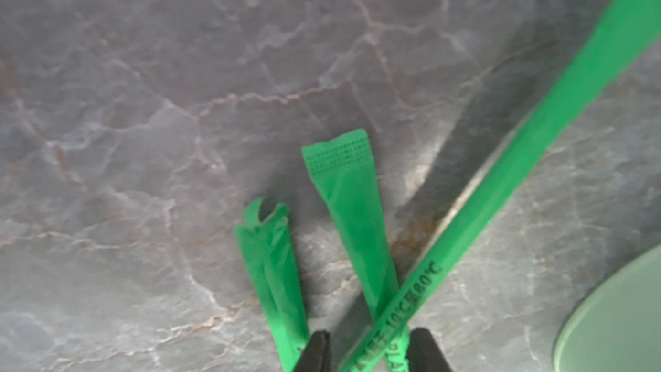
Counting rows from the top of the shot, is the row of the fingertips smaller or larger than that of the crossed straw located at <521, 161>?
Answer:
larger
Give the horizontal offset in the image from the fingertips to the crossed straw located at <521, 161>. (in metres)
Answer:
right 0.035
